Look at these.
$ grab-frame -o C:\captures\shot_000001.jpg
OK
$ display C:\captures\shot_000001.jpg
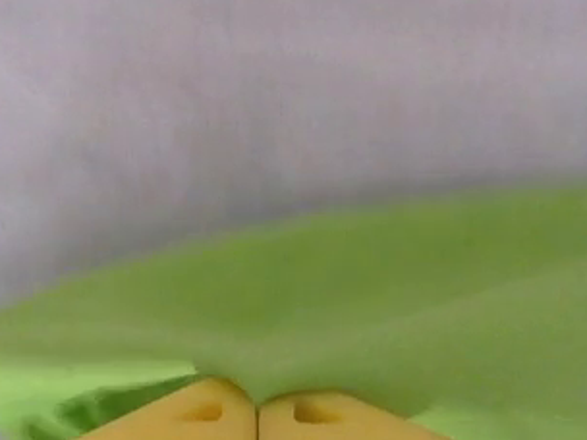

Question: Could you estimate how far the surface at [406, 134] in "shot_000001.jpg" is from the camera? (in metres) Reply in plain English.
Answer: Looking through the camera, the surface at [406, 134] in "shot_000001.jpg" is about 0.225 m away.

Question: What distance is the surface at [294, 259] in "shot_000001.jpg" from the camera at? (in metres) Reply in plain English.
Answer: Looking through the camera, the surface at [294, 259] in "shot_000001.jpg" is about 0.203 m away.

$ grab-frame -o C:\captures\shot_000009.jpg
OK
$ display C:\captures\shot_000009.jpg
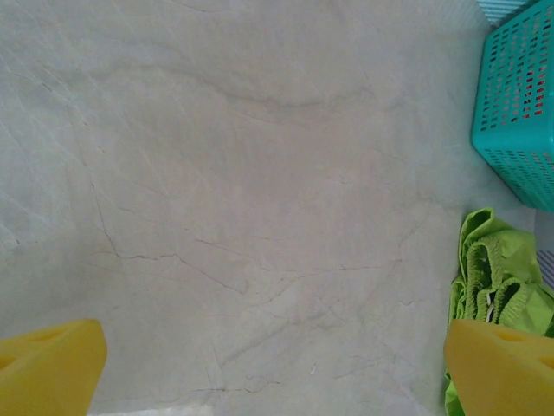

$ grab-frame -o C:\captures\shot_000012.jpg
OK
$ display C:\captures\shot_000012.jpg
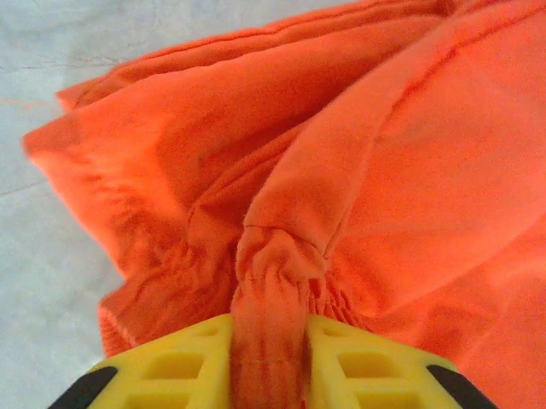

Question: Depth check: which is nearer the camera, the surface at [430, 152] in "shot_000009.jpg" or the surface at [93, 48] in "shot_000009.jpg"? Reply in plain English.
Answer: Looking at the surface at [430, 152] in "shot_000009.jpg" and the surface at [93, 48] in "shot_000009.jpg", what sits nearer the lens is the surface at [93, 48] in "shot_000009.jpg".

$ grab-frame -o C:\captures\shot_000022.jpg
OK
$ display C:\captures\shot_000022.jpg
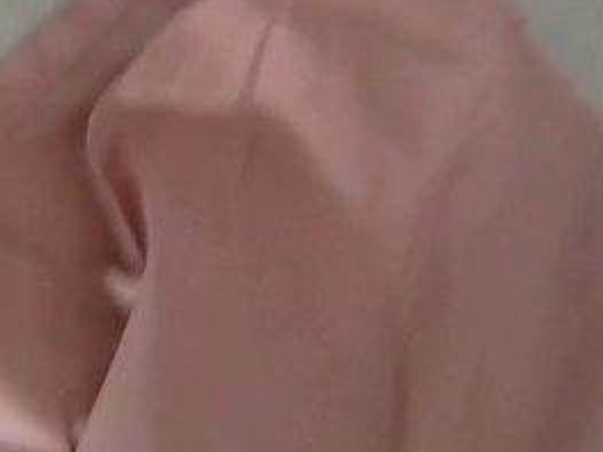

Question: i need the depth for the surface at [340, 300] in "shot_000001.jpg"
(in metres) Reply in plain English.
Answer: The distance from the camera to the surface at [340, 300] in "shot_000001.jpg" is 0.203 m.

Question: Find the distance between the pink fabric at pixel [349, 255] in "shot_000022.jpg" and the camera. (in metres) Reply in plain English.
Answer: In camera coordinates, the pink fabric at pixel [349, 255] in "shot_000022.jpg" has a depth of 0.360 m.

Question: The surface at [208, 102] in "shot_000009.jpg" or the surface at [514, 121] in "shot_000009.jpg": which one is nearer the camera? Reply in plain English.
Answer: The nearer to the camera, of the surface at [208, 102] in "shot_000009.jpg" and the surface at [514, 121] in "shot_000009.jpg", is the surface at [208, 102] in "shot_000009.jpg".

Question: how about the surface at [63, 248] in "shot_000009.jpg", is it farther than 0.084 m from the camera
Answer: Yes

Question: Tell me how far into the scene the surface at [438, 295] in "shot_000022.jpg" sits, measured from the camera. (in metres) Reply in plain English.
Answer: The distance from the camera to the surface at [438, 295] in "shot_000022.jpg" is 0.377 m.

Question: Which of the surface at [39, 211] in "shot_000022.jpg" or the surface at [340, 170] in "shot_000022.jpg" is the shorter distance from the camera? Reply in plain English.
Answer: Checking the surface at [39, 211] in "shot_000022.jpg" against the surface at [340, 170] in "shot_000022.jpg", the one with less depth is the surface at [39, 211] in "shot_000022.jpg".

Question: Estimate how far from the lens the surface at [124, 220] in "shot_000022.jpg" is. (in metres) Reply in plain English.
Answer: The z-distance from the camera to the surface at [124, 220] in "shot_000022.jpg" is 0.301 m.

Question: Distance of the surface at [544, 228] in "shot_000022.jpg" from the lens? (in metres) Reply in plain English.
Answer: The surface at [544, 228] in "shot_000022.jpg" sits 0.409 m from the camera.

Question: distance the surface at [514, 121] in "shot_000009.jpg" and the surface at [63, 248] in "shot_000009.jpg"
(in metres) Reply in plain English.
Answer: The surface at [514, 121] in "shot_000009.jpg" and the surface at [63, 248] in "shot_000009.jpg" sit about 0.512 m from each other.

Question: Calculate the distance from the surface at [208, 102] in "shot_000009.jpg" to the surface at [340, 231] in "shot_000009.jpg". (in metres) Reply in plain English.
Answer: A string stretched from the surface at [208, 102] in "shot_000009.jpg" to the surface at [340, 231] in "shot_000009.jpg" would measure 0.164 m.

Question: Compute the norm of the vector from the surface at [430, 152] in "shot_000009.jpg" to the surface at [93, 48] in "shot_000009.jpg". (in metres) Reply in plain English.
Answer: The distance of the surface at [430, 152] in "shot_000009.jpg" from the surface at [93, 48] in "shot_000009.jpg" is about 0.377 m.

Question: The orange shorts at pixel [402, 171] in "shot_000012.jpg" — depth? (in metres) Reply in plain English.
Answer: The orange shorts at pixel [402, 171] in "shot_000012.jpg" appears at a camera distance of 0.146 m.

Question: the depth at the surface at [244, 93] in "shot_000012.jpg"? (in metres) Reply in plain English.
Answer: The z-distance from the camera to the surface at [244, 93] in "shot_000012.jpg" is 0.144 m.

